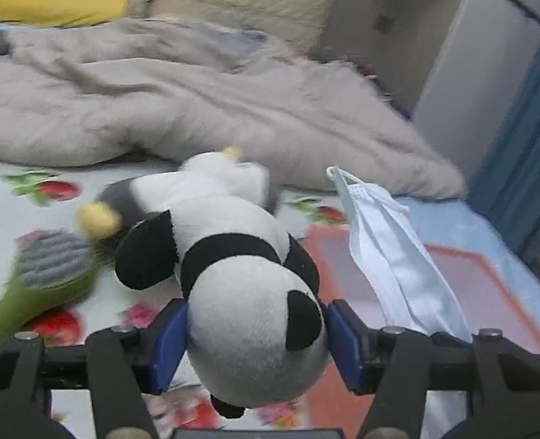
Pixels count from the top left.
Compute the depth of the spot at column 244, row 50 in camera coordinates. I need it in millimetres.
Maybe 1202 millimetres.
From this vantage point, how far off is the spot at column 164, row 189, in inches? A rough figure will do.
The depth is 21 inches.
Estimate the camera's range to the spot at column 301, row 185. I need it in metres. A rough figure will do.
Roughly 0.88 metres.
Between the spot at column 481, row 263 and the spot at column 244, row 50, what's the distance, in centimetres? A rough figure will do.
Around 90 centimetres.
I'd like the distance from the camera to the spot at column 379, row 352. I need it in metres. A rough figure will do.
Approximately 0.11 metres.
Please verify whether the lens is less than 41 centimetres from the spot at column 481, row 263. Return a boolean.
False
